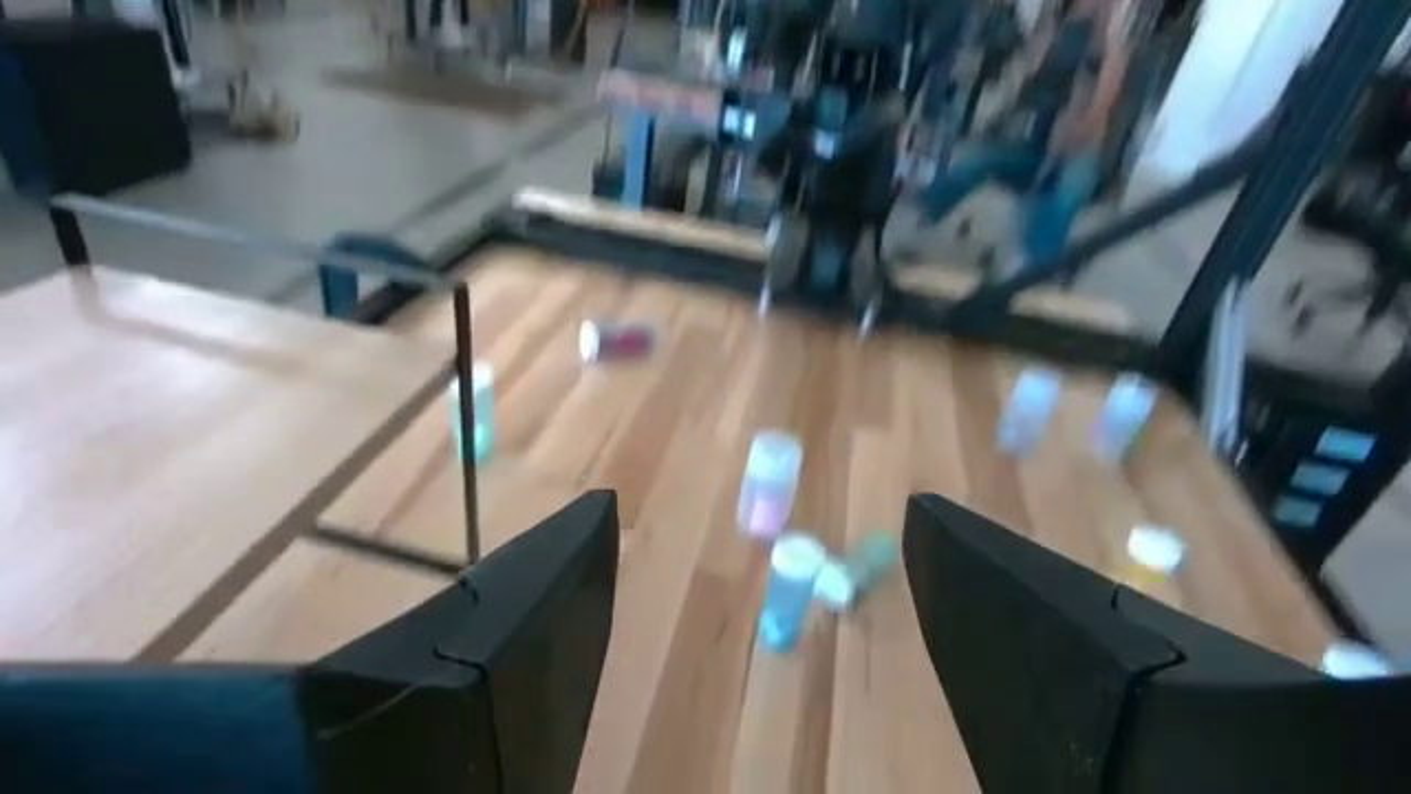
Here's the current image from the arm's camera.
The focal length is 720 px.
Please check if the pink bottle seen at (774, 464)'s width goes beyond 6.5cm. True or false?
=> false
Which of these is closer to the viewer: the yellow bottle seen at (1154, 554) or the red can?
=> the yellow bottle
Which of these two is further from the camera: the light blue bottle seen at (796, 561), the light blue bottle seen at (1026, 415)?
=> the light blue bottle seen at (1026, 415)
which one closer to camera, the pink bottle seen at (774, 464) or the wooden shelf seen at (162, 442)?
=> the wooden shelf
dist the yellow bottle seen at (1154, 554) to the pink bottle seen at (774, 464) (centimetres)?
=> about 22.1cm
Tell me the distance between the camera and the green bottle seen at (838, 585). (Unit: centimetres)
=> about 41.5cm
